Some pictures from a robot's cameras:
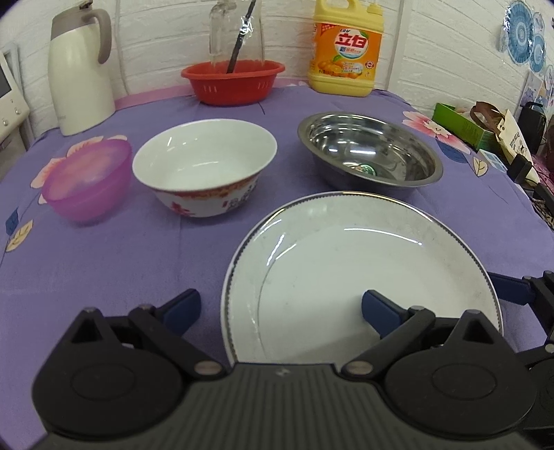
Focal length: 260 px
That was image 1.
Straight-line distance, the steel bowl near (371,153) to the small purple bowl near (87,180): 30.4 cm.
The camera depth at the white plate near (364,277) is 16.6 cm.
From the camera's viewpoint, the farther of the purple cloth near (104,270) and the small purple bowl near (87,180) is the small purple bowl.
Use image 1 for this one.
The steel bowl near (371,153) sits 25.6 cm from the camera.
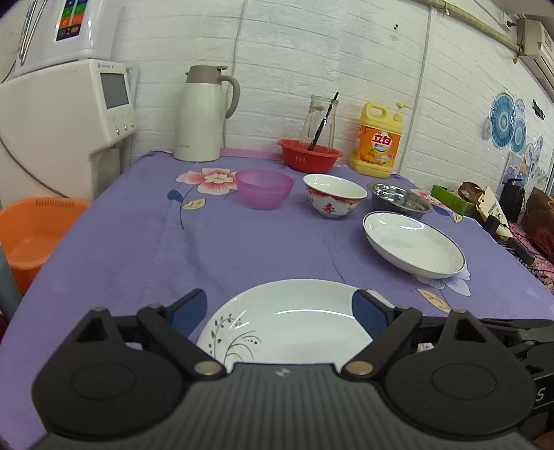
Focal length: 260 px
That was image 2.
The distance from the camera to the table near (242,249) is 30.5 cm.
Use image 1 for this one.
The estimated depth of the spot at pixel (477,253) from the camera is 19.2 cm.
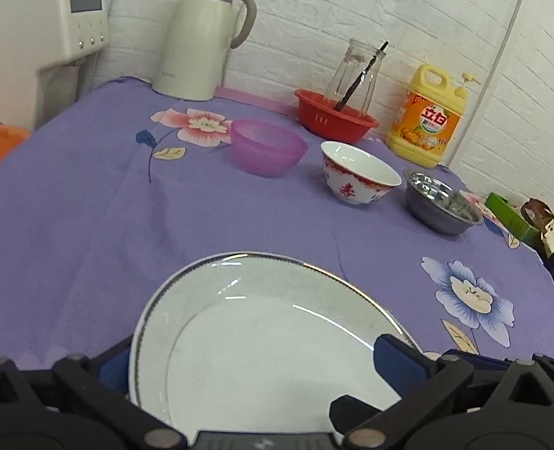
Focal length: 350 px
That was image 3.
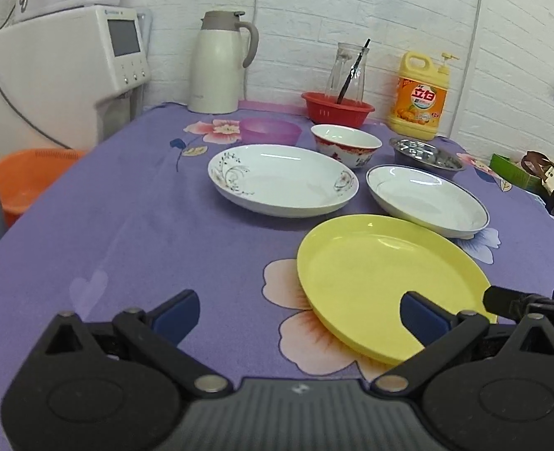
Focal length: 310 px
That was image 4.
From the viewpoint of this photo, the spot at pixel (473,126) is 83.7 cm away.
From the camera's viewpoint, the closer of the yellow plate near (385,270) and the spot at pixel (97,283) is the spot at pixel (97,283).
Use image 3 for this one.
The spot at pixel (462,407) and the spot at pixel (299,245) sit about 24.3 cm from each other.
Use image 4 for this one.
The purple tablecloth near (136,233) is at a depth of 27.2 cm.
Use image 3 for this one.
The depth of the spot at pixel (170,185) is 33.3 cm.
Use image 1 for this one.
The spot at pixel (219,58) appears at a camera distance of 35.1 cm.
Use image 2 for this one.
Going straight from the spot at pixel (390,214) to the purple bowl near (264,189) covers 21.7 cm.
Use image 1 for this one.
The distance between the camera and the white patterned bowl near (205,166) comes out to 22.3 cm.
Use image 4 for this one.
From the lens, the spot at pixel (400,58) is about 73.4 cm away.
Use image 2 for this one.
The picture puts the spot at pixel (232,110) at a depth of 58.6 cm.
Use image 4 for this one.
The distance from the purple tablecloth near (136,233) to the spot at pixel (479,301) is 32.2 cm.
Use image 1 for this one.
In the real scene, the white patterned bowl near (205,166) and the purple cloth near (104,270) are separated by 12.6 cm, point to point.
